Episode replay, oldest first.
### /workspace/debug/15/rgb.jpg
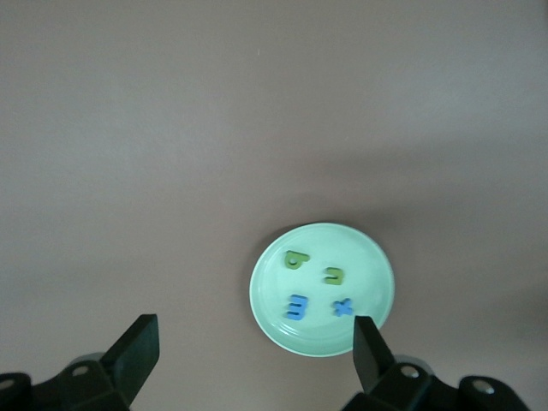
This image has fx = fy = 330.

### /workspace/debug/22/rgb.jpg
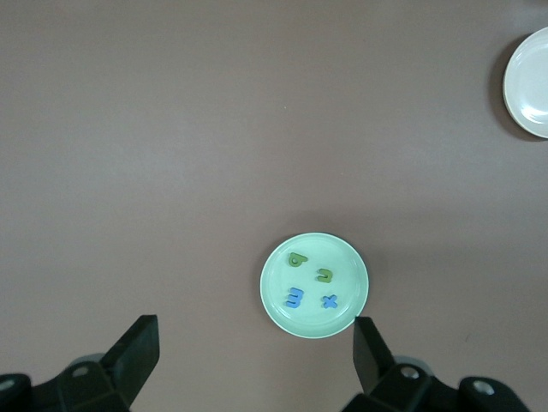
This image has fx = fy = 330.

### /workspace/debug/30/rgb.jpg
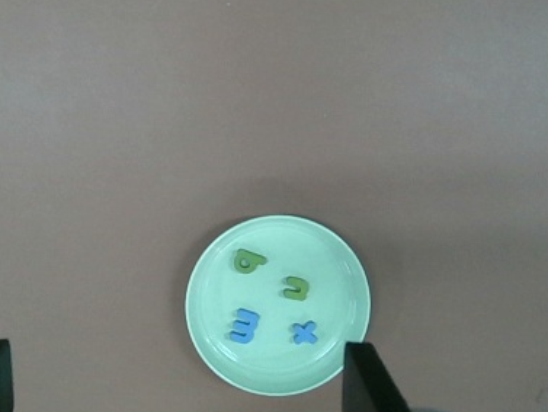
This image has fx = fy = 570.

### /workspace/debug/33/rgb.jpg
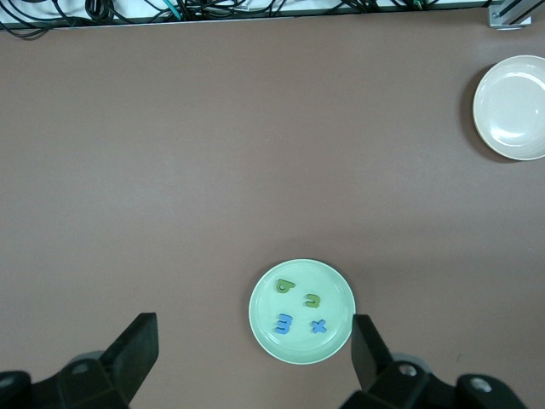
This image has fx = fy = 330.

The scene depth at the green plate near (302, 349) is 0.63 m.
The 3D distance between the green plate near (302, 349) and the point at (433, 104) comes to 0.54 m.
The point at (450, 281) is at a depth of 0.65 m.
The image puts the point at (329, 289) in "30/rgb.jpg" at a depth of 0.65 m.
